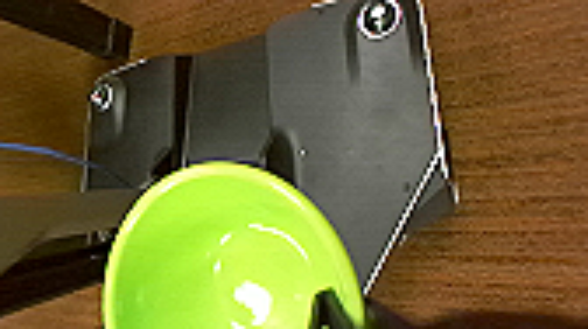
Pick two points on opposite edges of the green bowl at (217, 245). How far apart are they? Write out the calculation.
Actual size ≈ 10.0 cm
Edge pixels: (113, 245), (341, 245)
Size in the image = 341 - 113 = 228 px
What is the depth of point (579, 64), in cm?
48.7
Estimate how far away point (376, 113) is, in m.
0.421
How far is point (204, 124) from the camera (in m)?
0.573
